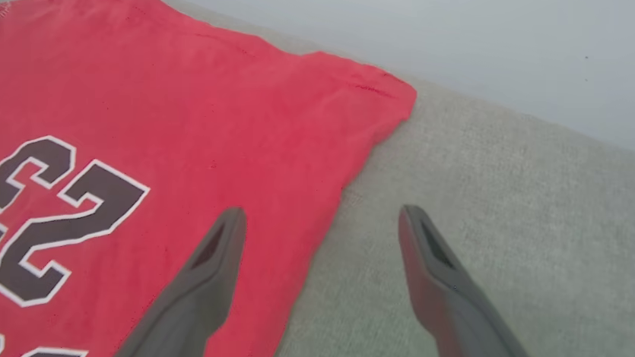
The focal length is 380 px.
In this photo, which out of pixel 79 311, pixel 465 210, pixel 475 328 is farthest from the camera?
pixel 465 210

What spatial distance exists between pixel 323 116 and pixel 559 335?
0.624 feet

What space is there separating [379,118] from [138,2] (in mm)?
235

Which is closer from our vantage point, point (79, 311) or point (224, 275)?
point (224, 275)

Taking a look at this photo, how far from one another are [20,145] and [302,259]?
0.198 metres

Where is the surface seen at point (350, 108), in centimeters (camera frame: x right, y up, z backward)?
(2.4, 5.1, -27.2)

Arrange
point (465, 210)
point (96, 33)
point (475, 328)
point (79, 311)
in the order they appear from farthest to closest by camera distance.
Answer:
point (96, 33)
point (465, 210)
point (79, 311)
point (475, 328)

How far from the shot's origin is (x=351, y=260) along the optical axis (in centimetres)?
21.9

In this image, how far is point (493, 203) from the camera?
24.1 centimetres

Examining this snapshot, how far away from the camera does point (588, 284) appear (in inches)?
8.58

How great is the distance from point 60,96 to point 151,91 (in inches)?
2.54

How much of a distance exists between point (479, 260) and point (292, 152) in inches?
5.21

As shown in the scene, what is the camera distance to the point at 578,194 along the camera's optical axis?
0.248 m

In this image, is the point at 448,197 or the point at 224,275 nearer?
the point at 224,275

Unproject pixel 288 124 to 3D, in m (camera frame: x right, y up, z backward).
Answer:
(-0.020, 0.038, -0.261)

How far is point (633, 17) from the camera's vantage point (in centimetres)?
29.1

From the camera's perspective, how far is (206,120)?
0.261m

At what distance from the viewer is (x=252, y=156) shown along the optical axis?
0.248m

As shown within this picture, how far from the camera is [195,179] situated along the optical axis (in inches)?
9.30

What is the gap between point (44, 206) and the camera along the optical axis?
0.214 metres

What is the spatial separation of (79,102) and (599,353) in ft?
1.165

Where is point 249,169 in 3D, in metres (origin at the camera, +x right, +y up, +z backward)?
(-0.045, 0.006, -0.243)

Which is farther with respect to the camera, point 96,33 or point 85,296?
point 96,33
